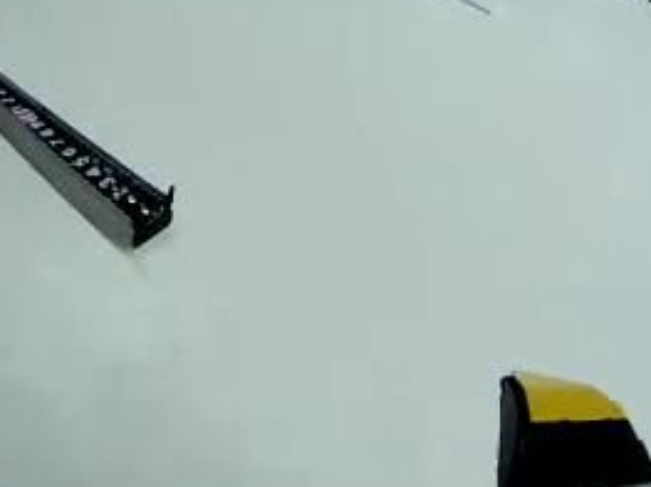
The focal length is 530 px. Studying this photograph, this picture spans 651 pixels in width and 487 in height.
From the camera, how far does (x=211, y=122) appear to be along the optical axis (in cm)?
29.8

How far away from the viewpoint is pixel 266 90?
33.3 cm

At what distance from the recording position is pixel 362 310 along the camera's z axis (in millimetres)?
248

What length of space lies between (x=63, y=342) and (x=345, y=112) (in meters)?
0.229

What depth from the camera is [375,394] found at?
223 millimetres

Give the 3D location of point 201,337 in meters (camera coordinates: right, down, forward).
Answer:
(-0.050, 0.040, 0.215)

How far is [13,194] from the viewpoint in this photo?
0.225 m

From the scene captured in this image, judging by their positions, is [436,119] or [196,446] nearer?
[196,446]

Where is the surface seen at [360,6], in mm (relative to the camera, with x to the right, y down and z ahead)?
(40, -218, 458)

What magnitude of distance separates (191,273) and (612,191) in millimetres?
330

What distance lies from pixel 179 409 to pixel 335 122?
0.208m

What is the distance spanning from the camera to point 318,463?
0.646ft

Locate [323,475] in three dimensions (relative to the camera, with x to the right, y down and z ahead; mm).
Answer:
(4, 92, 194)

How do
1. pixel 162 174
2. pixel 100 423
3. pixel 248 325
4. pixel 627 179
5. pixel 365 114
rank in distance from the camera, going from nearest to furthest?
pixel 100 423 → pixel 248 325 → pixel 162 174 → pixel 365 114 → pixel 627 179

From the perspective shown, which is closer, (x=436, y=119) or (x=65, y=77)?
(x=65, y=77)

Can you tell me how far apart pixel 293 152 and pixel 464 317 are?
0.135m

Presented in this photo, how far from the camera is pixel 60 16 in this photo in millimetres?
328

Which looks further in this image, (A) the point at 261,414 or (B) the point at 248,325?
(B) the point at 248,325

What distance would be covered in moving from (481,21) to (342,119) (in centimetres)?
28.7

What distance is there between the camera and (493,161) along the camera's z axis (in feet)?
1.156

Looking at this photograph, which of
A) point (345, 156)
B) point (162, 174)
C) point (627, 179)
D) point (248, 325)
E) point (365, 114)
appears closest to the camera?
point (248, 325)

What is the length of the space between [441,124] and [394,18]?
15.8 cm

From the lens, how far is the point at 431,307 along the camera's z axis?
26.0 cm
